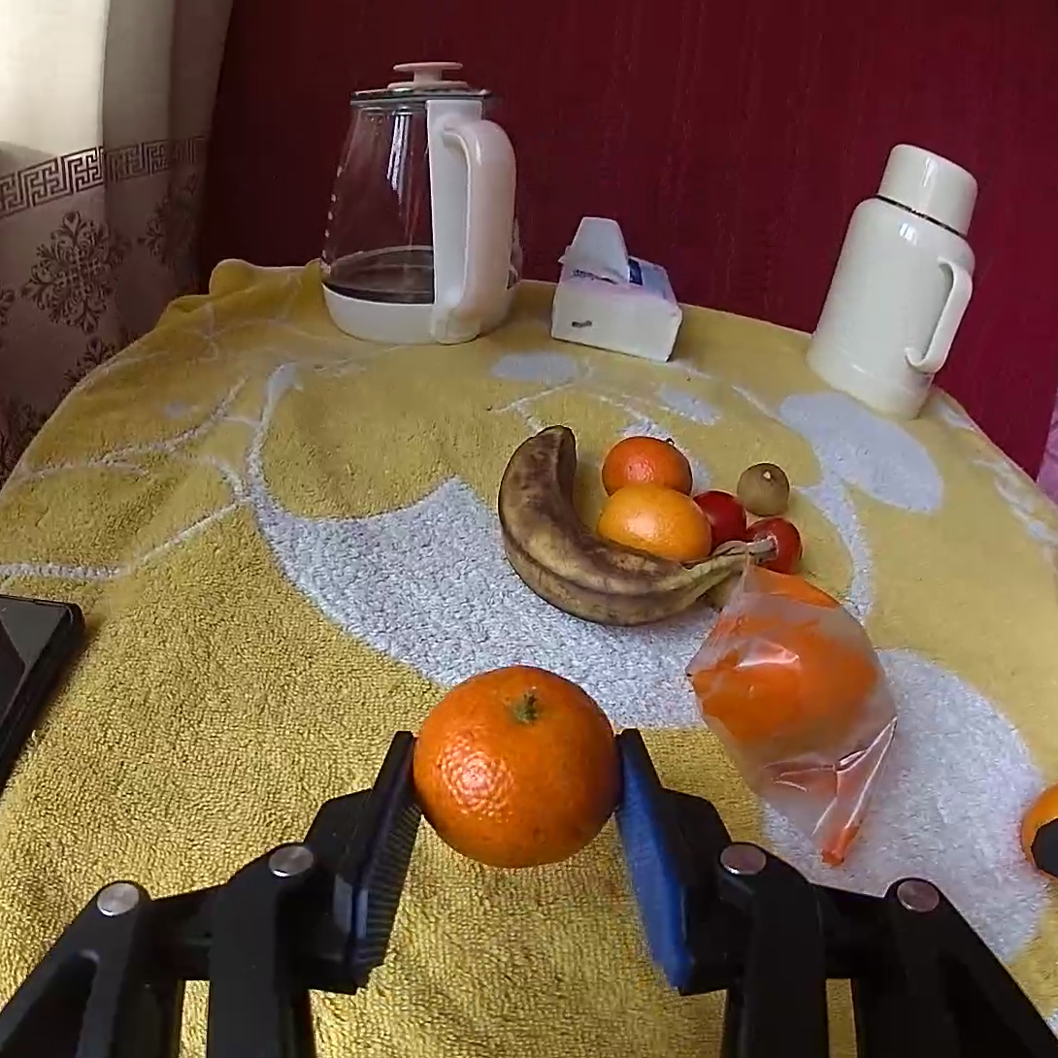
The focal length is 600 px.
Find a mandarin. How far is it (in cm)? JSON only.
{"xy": [515, 767], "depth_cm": 9.7}
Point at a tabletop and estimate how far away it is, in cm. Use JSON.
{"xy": [232, 634], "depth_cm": 18.7}
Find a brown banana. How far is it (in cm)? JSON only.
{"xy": [581, 556], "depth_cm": 20.0}
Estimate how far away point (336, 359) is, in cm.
34.2
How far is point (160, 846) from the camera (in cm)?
12.7
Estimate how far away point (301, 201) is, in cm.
77.6
